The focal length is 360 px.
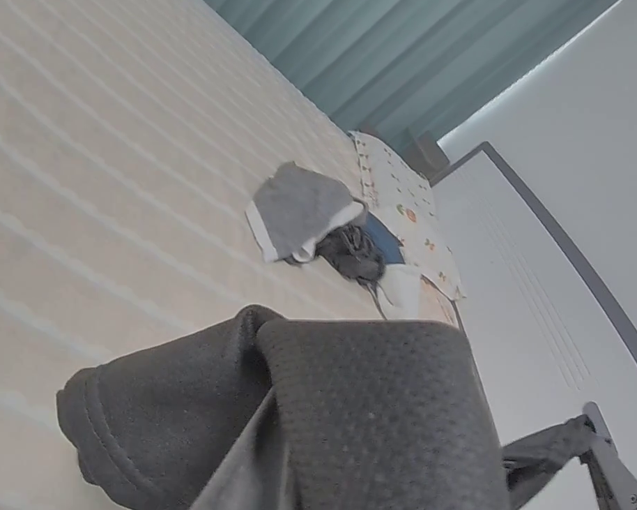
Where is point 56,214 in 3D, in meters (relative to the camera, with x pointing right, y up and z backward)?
(-0.290, 0.036, -0.346)

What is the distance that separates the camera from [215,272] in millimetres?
501

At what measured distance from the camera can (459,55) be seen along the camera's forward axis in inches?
61.08

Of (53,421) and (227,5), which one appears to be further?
(227,5)

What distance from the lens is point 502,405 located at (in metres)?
0.888

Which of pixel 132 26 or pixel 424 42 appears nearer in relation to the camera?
pixel 132 26

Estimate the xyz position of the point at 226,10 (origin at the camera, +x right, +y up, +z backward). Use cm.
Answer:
(-43.1, 111.6, -141.0)

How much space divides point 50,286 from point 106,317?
2.53 inches

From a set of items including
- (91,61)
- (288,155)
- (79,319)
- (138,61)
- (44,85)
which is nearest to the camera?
(79,319)

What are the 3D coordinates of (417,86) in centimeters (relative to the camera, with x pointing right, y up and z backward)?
(50.7, 84.3, -167.1)

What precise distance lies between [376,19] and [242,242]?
4.663 ft

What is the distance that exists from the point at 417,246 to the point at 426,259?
5.7cm

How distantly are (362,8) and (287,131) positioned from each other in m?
0.908

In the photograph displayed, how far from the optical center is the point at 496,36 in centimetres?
147.1

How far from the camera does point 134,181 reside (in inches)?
18.13

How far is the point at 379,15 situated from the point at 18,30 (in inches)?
58.97

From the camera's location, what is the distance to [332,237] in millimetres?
727

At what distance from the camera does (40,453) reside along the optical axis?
232mm

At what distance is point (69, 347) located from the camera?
0.977 feet

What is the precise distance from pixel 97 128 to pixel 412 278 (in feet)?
2.246

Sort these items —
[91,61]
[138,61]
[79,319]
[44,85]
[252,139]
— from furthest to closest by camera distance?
1. [252,139]
2. [138,61]
3. [91,61]
4. [44,85]
5. [79,319]

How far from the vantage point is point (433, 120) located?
180.1 cm

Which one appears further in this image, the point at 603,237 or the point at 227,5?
the point at 227,5
